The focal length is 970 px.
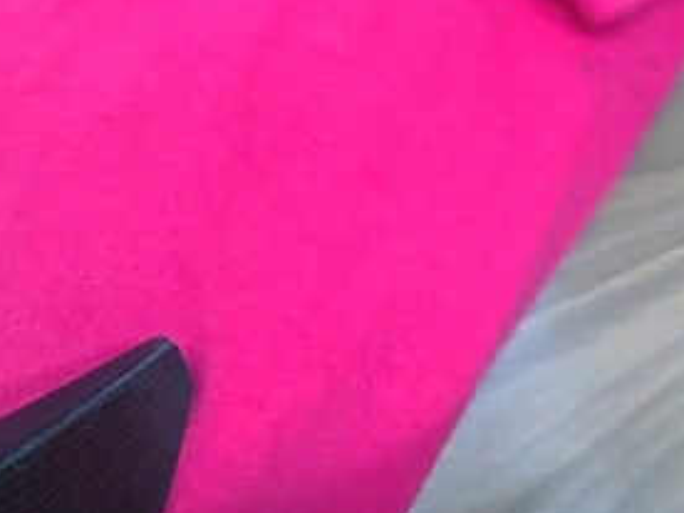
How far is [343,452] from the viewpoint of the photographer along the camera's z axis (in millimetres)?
161

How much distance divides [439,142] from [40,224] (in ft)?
0.237

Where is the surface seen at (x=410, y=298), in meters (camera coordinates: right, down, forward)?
(0.013, 0.007, 0.173)

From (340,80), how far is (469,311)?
0.161 feet

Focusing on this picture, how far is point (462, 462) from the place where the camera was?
0.168m

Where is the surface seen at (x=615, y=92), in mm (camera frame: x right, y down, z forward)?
(59, -35, 203)

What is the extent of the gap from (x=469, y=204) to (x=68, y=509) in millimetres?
95

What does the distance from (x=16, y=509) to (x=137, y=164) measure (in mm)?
75

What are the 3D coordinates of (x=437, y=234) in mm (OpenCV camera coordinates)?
(18, -4, 178)

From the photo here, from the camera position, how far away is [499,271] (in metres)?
0.180

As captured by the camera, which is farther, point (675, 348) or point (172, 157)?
point (675, 348)

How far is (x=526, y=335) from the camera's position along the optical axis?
0.181 meters

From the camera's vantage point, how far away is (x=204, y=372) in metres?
0.159

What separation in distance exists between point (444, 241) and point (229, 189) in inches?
1.57

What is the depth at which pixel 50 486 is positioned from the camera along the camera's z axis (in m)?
0.110

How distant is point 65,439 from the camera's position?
0.114 meters

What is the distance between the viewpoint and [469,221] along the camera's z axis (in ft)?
0.595

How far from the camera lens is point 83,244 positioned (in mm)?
160

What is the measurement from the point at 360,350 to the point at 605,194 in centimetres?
6.6
